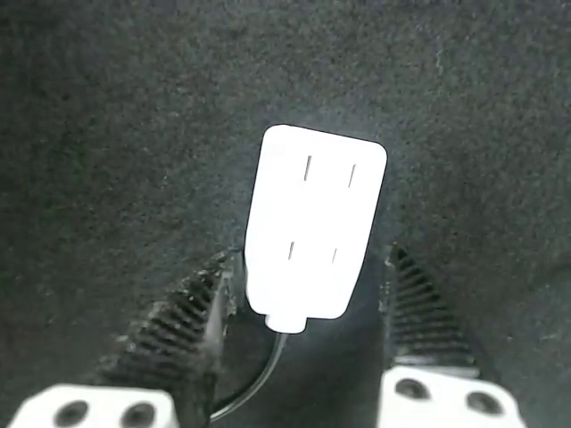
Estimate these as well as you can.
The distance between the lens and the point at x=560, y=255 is 13.6 cm.
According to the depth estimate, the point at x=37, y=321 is 11.9 cm from the camera.
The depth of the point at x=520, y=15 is 12.0 cm.
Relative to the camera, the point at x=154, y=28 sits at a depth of 10.9 cm.
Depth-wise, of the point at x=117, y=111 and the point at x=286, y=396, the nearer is the point at x=117, y=111.
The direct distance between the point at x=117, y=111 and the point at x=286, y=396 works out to 10.2 cm.
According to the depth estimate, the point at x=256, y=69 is 11.4 cm from the camera.
